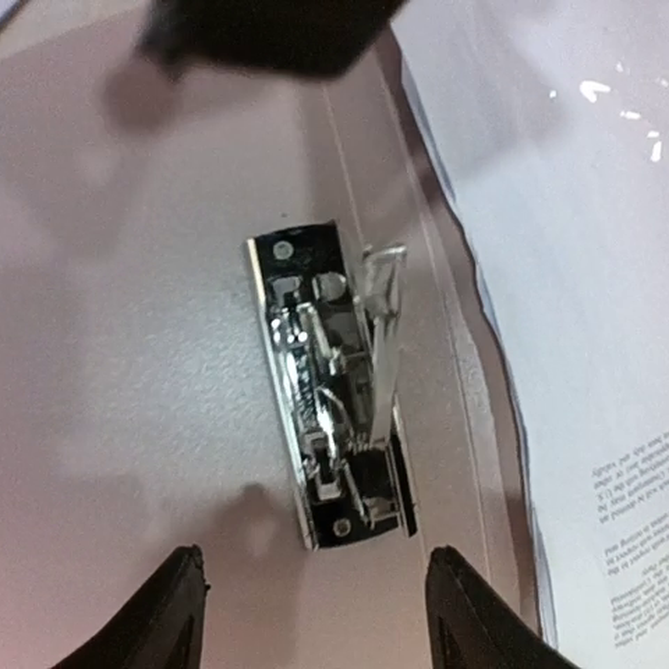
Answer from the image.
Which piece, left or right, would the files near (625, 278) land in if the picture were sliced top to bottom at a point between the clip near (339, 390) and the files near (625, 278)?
right
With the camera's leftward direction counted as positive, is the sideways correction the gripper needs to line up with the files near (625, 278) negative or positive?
negative
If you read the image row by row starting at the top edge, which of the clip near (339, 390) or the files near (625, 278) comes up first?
the files
